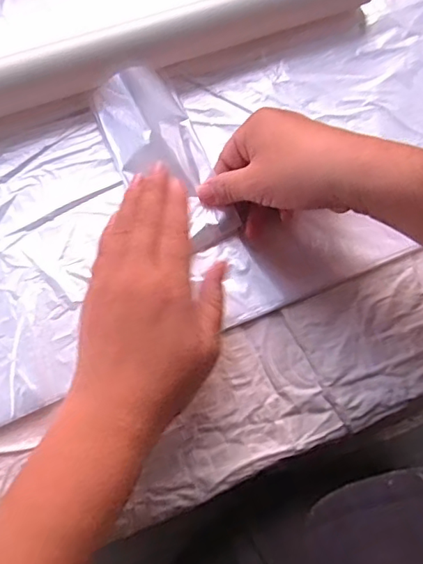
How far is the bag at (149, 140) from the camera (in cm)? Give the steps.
Opposite edges: (118, 72), (209, 249)
Physical span ≈ 13.8 cm
Apparent span = √((209 - 118)² + (249 - 72)²) = 199 px
Focal length ≈ 530 px
Depth = focal length · physical span / apparent span = 530 · 13.8 / 199 = 36.8 cm
